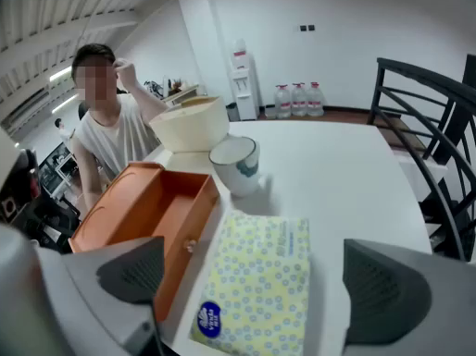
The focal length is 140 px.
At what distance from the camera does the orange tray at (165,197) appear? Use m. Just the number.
0.268
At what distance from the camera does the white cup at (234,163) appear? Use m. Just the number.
0.196
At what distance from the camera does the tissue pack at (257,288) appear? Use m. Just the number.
0.112
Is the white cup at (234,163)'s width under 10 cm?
yes
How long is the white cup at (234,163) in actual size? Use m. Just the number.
0.105
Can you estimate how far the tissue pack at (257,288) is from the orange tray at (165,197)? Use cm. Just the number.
25.4
